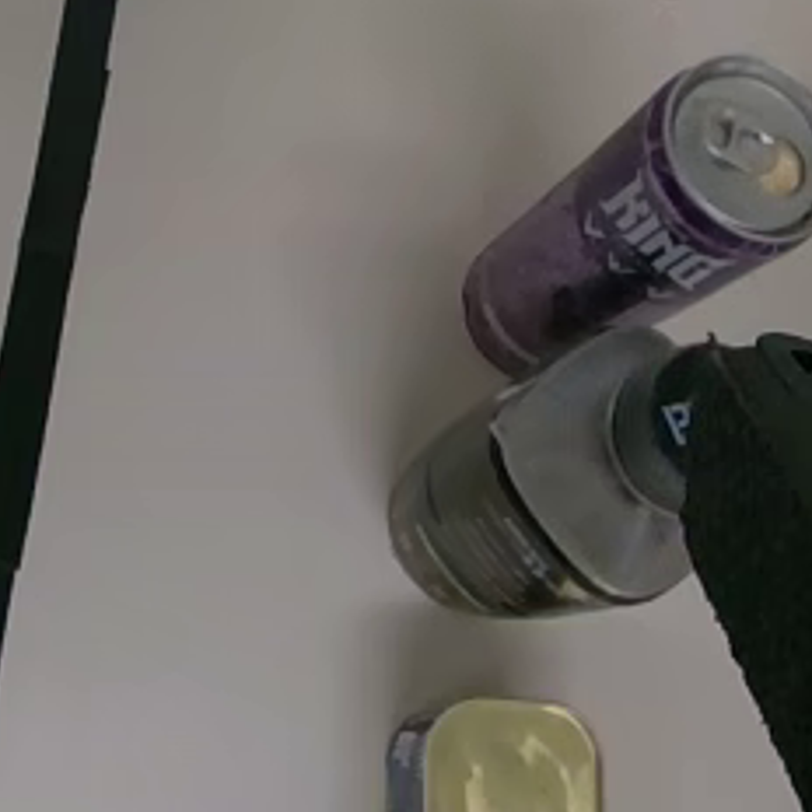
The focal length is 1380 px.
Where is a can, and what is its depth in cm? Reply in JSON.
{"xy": [722, 173], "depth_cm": 36.3}
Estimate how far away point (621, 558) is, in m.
0.348
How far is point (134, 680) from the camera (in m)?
0.432
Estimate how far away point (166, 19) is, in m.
0.506
